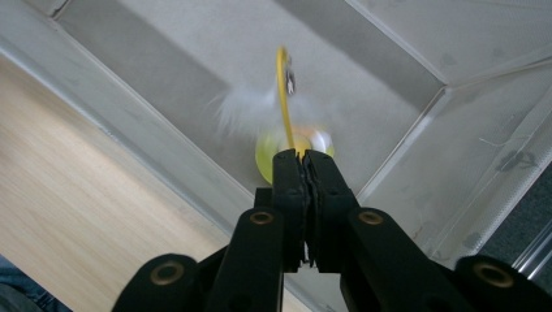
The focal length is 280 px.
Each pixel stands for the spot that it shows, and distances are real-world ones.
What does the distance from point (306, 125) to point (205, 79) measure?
0.142 m

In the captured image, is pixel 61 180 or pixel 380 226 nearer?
pixel 380 226

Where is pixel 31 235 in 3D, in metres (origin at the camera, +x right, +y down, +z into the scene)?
(-0.317, 0.105, 0.366)

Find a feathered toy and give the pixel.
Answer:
[287, 124]

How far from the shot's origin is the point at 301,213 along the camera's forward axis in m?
0.082

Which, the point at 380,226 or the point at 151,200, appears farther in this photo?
the point at 151,200

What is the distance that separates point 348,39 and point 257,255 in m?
0.356

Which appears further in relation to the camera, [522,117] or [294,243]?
[522,117]

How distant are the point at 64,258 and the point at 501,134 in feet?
1.630

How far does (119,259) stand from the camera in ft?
1.200

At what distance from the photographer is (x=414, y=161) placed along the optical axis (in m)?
0.314

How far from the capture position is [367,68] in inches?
14.11

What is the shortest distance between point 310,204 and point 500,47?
0.293 meters

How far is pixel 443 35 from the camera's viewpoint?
0.997 feet

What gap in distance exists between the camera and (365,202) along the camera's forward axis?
353 millimetres

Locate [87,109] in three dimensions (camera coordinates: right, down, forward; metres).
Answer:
(-0.117, -0.029, 0.175)

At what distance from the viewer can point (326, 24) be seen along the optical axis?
0.359 metres

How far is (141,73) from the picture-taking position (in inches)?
14.23
